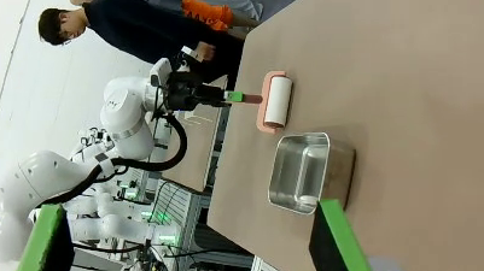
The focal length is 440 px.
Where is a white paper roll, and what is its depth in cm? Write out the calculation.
Location: (275, 116)
Opposite edges: (274, 127), (282, 76)
Span in pixels = √((282 - 274)² + (127 - 76)²) = 52 px
True span ≈ 10.8 cm
Depth = focal length · true span / span in pixels = 440 · 10.8 / 52 = 91.4 cm
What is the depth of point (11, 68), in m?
5.005
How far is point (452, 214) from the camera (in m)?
0.417
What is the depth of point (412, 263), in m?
0.453
